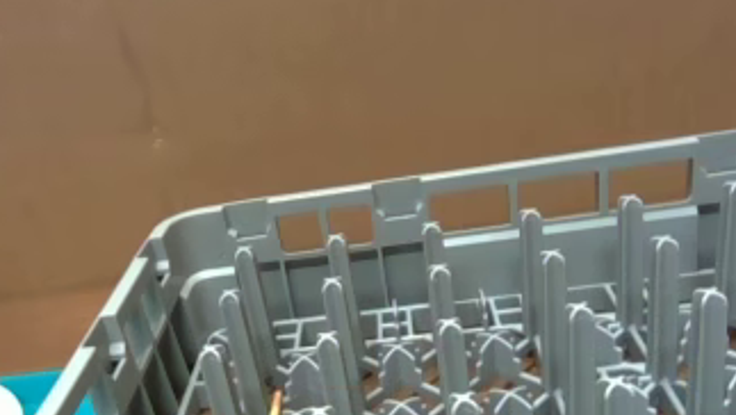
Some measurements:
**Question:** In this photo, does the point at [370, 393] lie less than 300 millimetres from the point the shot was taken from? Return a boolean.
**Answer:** False

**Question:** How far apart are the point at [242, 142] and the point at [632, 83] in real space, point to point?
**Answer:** About 301 millimetres.

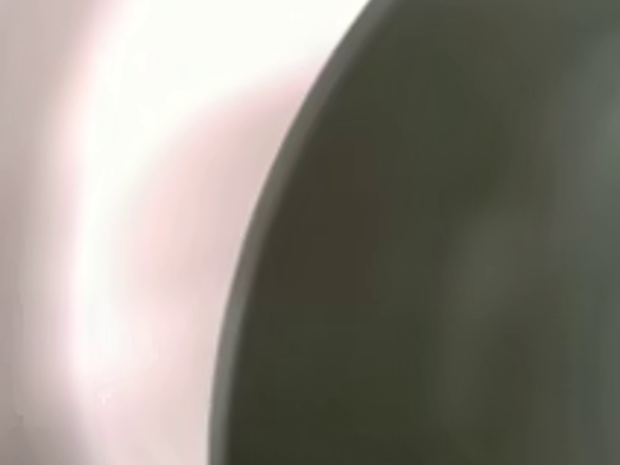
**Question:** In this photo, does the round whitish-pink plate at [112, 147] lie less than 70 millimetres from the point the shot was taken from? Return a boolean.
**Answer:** False

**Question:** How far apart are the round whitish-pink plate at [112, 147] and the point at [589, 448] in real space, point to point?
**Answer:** About 75 millimetres.

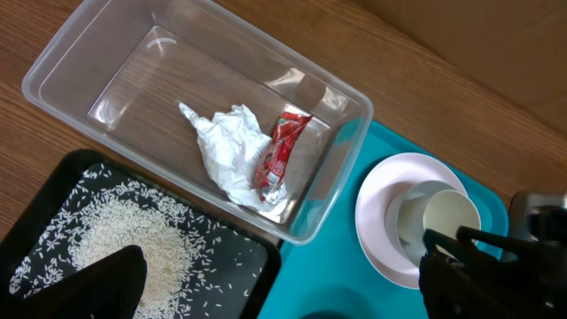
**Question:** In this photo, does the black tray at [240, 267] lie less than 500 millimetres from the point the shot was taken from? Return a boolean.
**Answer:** True

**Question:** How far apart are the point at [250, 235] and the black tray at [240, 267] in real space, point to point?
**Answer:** About 41 millimetres.

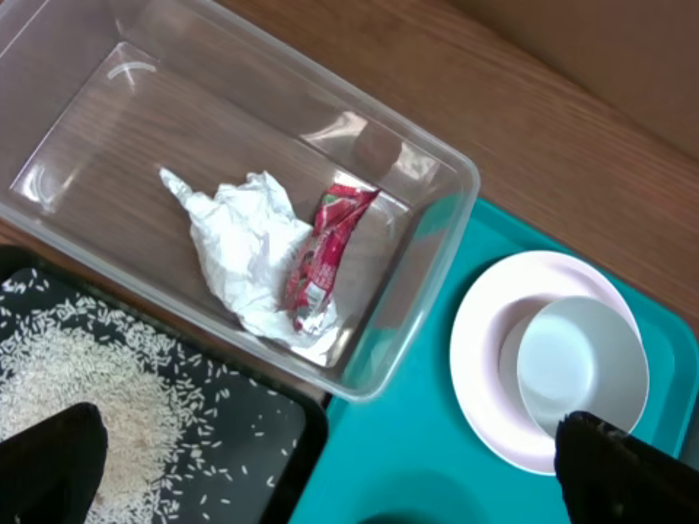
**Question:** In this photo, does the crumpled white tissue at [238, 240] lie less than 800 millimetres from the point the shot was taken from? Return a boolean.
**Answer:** True

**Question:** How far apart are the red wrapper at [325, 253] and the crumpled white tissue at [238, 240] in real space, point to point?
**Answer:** About 67 millimetres.

